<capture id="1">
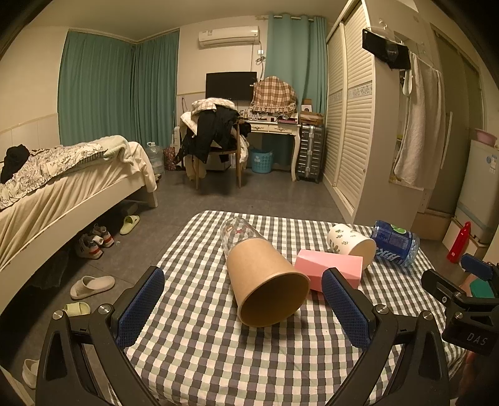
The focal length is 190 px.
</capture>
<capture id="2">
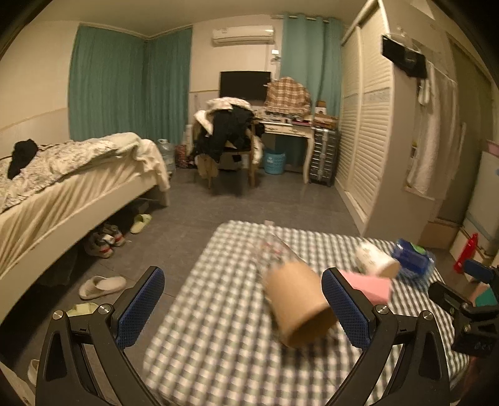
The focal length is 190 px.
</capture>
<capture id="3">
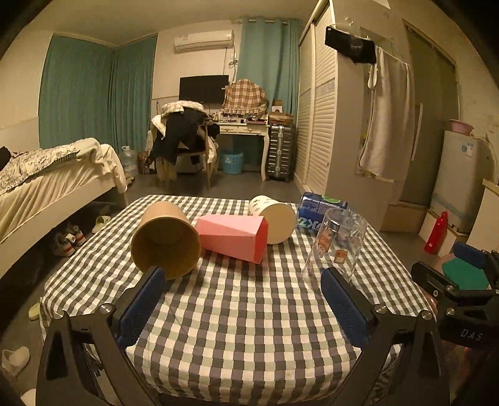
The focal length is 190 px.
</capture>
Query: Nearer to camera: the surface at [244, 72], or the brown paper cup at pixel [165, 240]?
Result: the brown paper cup at pixel [165, 240]
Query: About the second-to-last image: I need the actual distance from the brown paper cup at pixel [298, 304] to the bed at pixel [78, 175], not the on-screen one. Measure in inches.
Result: 42.8 inches
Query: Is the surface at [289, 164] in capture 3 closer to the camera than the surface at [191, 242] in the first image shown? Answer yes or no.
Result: no
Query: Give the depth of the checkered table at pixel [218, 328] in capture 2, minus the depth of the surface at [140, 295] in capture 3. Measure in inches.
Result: 5.8 inches
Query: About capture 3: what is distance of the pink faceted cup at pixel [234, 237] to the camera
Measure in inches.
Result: 9.5 inches
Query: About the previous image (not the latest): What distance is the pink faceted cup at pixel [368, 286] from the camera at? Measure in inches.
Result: 8.5 inches
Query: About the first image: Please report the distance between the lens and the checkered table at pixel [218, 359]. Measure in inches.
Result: 6.5 inches
